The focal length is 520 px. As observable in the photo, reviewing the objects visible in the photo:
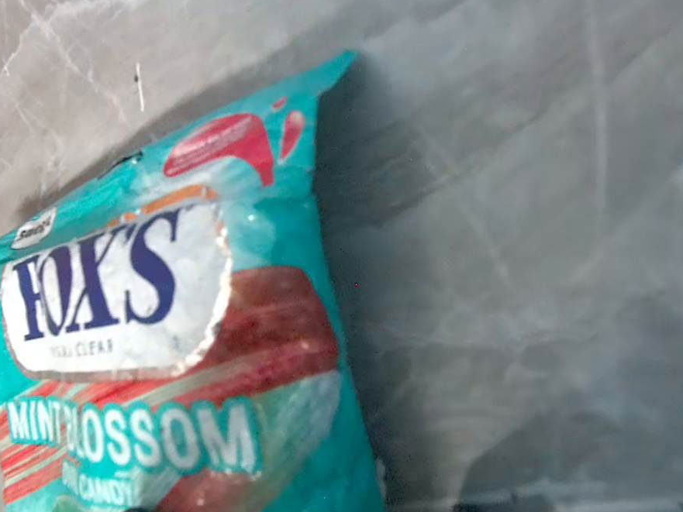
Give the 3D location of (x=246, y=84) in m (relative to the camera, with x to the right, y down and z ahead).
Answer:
(-0.022, -0.036, 0.115)

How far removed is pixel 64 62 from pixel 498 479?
15.2cm

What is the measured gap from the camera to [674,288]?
7.9 centimetres

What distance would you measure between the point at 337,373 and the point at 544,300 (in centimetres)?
3.6

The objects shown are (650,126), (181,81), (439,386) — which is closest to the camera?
(650,126)

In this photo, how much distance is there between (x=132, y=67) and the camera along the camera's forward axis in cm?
13.3

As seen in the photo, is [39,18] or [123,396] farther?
[39,18]

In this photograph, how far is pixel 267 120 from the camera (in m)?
0.09

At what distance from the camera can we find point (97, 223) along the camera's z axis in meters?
0.11

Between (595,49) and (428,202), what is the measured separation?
0.03 metres

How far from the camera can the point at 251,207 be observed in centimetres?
8.8

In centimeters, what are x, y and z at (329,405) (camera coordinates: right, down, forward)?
(-0.2, 2.3, 8.8)

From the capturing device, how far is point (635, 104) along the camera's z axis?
0.259 ft

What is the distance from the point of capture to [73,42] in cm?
14.6

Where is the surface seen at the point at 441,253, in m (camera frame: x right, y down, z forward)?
(0.018, -0.001, 0.096)

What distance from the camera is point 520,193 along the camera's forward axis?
8.8 centimetres

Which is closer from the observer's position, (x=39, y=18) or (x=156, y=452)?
(x=156, y=452)

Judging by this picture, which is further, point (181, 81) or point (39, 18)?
point (39, 18)

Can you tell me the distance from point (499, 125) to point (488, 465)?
5.6 centimetres

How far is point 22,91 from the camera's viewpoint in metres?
0.16

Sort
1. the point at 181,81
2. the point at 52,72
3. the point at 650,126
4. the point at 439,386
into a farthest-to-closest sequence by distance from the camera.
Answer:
the point at 52,72, the point at 181,81, the point at 439,386, the point at 650,126

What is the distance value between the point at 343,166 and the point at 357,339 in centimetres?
3.3

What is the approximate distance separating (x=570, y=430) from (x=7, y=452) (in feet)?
0.45
